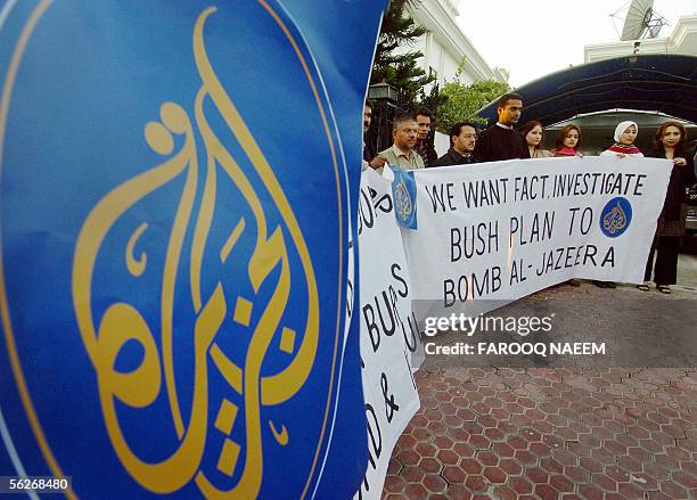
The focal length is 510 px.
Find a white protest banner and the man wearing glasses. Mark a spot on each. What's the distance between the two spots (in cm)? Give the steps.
White protest banner: at (530, 228), depth ≈ 445.7 cm
Man wearing glasses: at (459, 146), depth ≈ 473.9 cm
Difference in the image plane ≈ 95.2 cm
Depth difference = 473.9 - 445.7 = 28.2 cm
Distance = √(difference in the image plane² + depth difference²) = √(95.2² + 28.2²) = 99.3 cm
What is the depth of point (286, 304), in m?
1.520
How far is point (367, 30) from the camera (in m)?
1.689
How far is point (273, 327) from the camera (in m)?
1.498
